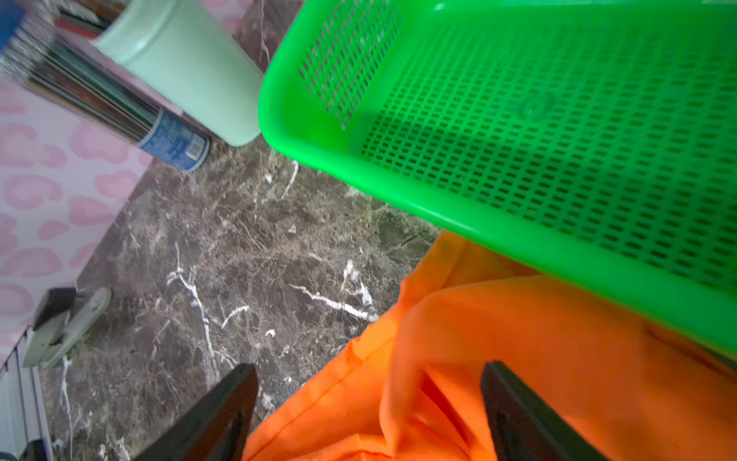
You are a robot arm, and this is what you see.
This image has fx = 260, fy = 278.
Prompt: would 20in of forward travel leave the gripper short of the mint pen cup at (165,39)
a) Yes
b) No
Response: b

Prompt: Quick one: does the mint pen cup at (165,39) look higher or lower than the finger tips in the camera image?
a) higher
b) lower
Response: a

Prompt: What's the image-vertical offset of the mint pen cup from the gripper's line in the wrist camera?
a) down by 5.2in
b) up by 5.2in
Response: b

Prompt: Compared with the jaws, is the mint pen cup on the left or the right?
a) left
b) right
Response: a

